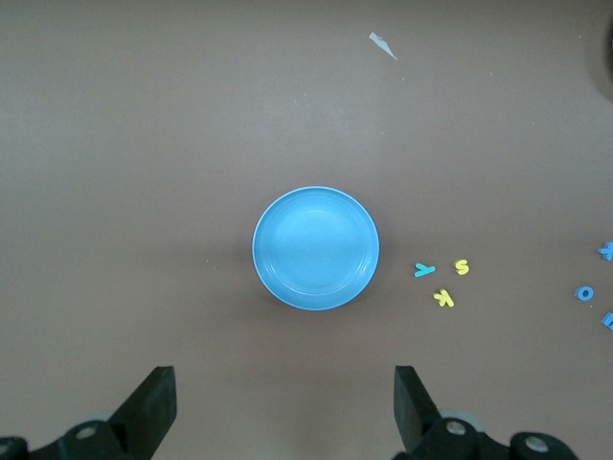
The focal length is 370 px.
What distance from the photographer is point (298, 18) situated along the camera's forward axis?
0.548 m

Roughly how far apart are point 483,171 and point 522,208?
0.295 feet

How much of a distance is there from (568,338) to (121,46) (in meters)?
0.865

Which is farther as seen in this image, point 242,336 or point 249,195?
point 242,336

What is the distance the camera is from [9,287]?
0.618m

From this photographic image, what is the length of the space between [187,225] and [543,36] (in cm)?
61.8

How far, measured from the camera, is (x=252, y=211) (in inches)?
23.45

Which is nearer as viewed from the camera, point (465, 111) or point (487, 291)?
point (465, 111)

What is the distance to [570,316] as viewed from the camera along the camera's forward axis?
62.2 cm

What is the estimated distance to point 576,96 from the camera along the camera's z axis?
0.564m

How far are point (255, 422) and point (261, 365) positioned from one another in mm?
110

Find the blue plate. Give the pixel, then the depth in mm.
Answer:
(317,248), 600 mm

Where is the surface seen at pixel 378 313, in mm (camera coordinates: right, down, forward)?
(116, 134, 623)

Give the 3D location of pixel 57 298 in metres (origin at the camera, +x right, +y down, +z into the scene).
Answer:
(-0.425, 0.109, 0.621)

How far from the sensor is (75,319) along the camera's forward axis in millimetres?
627

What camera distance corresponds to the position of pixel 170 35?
553 mm

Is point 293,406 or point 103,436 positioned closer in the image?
point 103,436

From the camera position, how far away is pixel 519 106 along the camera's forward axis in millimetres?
567
